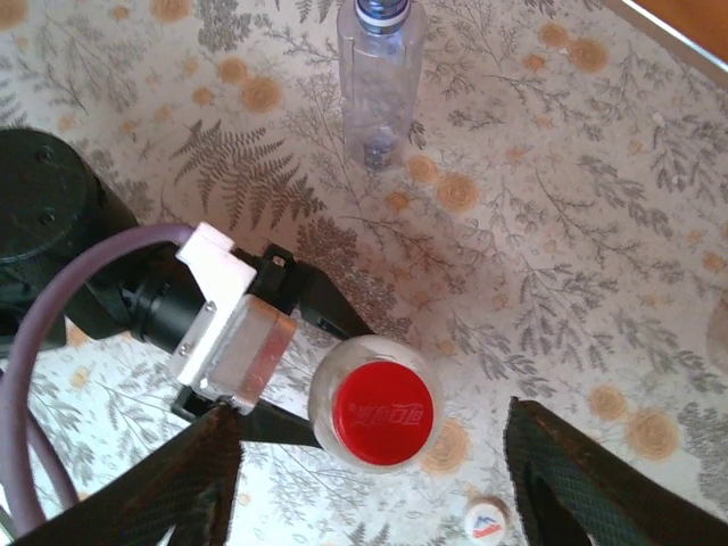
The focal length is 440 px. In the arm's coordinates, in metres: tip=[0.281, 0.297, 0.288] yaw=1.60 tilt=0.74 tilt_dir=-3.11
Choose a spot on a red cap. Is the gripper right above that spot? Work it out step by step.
Red cap: at (386, 416)
Going straight down, the gripper lands at: (374, 419)
Gap right in the picture ≈ 0.003 m
Gap up in the picture ≈ 0.001 m
Picture right, in the arm's axes = (cos(yaw), sin(yaw)) = (cos(1.60), sin(1.60)) = (-0.029, 1.000)
Picture up, in the arm's axes = (-sin(yaw), cos(yaw)) = (-1.000, -0.029)
Move = gap right * picture right + gap up * picture up = 0.003 * (-0.029, 1.000) + 0.001 * (-1.000, -0.029) = (-0.001, 0.003) m
Goal = tip + move = (0.281, 0.297) + (-0.001, 0.003) = (0.280, 0.300) m
Length of the move = sqrt((-0.001)^2 + 0.003^2) = 0.003 m
Lined up (within 0.02 m)? 0.003 < 0.02, so yes
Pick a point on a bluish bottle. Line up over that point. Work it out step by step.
Bluish bottle: at (380, 80)
Going straight down, the gripper lands at: (374, 419)
Gap right in the picture ≈ 0.007 m
Gap up in the picture ≈ 0.207 m
Picture right, in the arm's axes = (cos(yaw), sin(yaw)) = (cos(1.60), sin(1.60)) = (-0.029, 1.000)
Picture up, in the arm's axes = (-sin(yaw), cos(yaw)) = (-1.000, -0.029)
Move = gap right * picture right + gap up * picture up = 0.007 * (-0.029, 1.000) + 0.207 * (-1.000, -0.029) = (-0.207, 0.001) m
Goal = tip + move = (0.281, 0.297) + (-0.207, 0.001) = (0.074, 0.298) m
Length of the move = sqrt((-0.207)^2 + 0.001^2) = 0.207 m
Lined up already (within 0.02 m)? 0.207 >= 0.02, so no
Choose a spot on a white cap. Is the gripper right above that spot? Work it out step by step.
White cap: at (487, 520)
Going straight down, the gripper lands at: (374, 419)
Gap right in the picture ≈ 0.085 m
Gap up in the picture ≈ -0.085 m
Picture right, in the arm's axes = (cos(yaw), sin(yaw)) = (cos(1.60), sin(1.60)) = (-0.029, 1.000)
Picture up, in the arm's axes = (-sin(yaw), cos(yaw)) = (-1.000, -0.029)
Move = gap right * picture right + gap up * picture up = 0.085 * (-0.029, 1.000) + (-0.085) * (-1.000, -0.029) = (0.083, 0.087) m
Goal = tip + move = (0.281, 0.297) + (0.083, 0.087) = (0.364, 0.384) m
Length of the move = sqrt(0.083^2 + 0.087^2) = 0.120 m
Lined up (within 0.02 m)? 0.120 >= 0.02, so no
